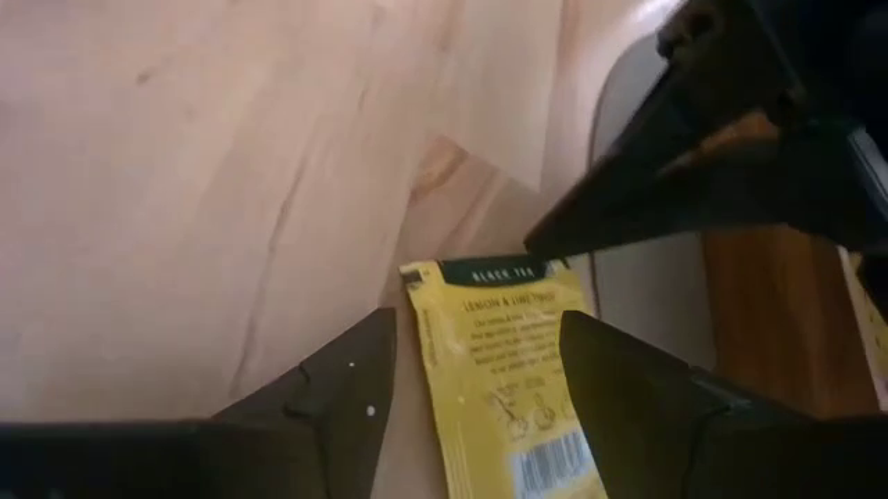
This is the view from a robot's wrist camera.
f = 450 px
| distance from camera to the yellow tea bag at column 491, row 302 | 5 in |
